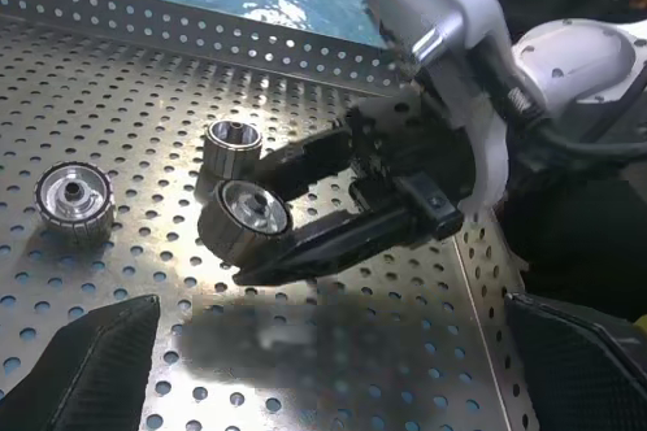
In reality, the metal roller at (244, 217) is 3.9cm wide.
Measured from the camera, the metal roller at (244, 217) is 22.3cm away.
